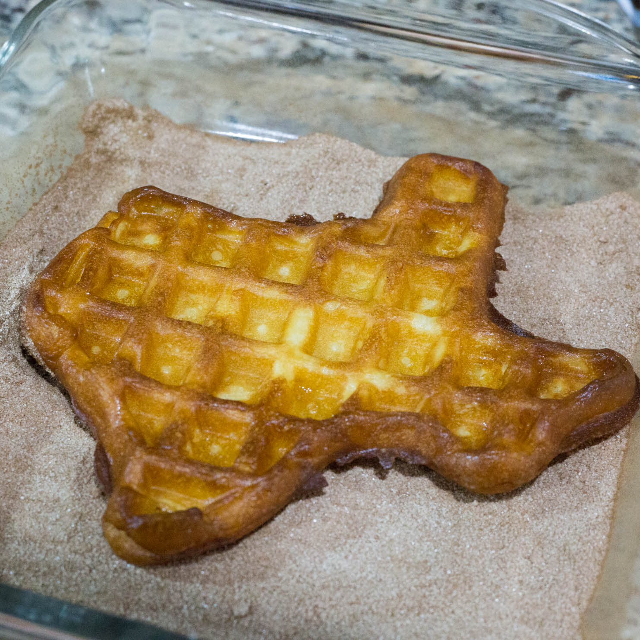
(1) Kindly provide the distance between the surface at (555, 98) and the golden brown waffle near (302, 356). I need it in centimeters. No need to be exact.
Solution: I'd say 13 centimeters.
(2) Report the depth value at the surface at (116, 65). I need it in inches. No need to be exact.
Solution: It's 16 inches away.
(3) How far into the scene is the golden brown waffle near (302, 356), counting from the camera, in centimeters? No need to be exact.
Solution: Roughly 31 centimeters from the viewpoint.
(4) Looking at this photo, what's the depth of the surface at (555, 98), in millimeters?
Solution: Roughly 376 millimeters.
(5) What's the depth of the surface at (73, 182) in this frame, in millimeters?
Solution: It's roughly 373 millimeters from the lens.
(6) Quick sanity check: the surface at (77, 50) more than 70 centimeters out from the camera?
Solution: no
